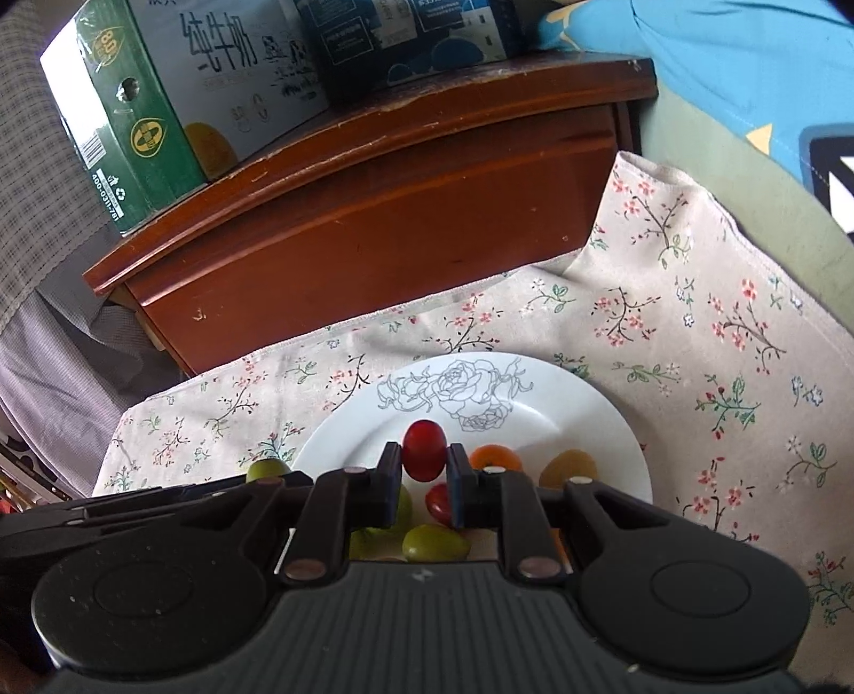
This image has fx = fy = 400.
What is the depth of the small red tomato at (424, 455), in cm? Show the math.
Actual span ≈ 2.2 cm
Edges: (424, 419), (424, 482)
Span in the image = 482 − 419 = 63 px
Depth = focal length × actual span / span in the image = 400 × 2.2 / 63 = 14.0 cm
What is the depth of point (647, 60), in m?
0.173
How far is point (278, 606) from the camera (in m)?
0.046
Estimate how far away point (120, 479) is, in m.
0.302
